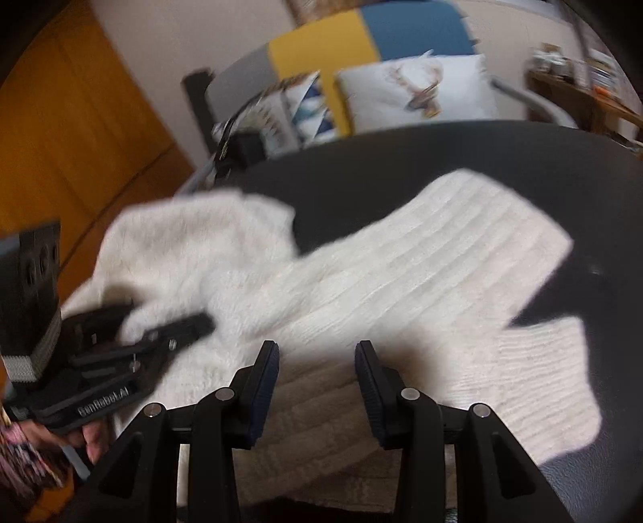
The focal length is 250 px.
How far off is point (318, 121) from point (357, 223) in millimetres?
652

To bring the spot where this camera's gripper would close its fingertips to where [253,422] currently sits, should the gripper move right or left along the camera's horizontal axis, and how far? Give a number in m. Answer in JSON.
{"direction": "left", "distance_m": 0.022}

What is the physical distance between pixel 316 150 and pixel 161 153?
129.4 centimetres

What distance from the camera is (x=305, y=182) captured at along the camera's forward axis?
13.86 inches

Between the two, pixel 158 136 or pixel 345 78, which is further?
pixel 158 136

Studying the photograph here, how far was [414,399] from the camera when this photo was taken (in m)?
0.07

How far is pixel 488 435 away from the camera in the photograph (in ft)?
0.17

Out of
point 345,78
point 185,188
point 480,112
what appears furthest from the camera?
point 185,188

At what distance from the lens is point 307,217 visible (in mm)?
290

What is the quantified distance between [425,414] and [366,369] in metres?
0.04

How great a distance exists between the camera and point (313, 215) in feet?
0.95

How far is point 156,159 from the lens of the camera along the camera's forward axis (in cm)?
111.0

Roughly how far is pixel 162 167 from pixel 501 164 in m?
1.58

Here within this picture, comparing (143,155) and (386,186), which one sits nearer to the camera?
(386,186)

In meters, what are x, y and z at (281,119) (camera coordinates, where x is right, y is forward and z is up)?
(-0.117, 0.706, 0.552)

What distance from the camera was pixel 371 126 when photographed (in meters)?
0.65

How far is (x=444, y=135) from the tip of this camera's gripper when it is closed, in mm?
363

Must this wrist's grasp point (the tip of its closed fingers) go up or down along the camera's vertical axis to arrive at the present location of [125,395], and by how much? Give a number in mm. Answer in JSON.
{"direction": "down", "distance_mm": 30}

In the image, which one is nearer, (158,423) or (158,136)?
(158,423)

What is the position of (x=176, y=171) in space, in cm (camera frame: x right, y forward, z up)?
(-87.4, 126.1, 69.7)

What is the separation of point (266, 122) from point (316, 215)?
0.68m

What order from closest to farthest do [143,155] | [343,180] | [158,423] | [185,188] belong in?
1. [158,423]
2. [343,180]
3. [185,188]
4. [143,155]

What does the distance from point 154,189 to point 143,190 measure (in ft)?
0.26

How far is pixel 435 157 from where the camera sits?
263 millimetres

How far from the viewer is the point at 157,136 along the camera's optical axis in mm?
1090

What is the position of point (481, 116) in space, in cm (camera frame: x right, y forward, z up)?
(50.2, 50.0, 50.5)

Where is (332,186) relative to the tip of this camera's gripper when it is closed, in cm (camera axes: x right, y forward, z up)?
(2.0, 18.5, 16.5)
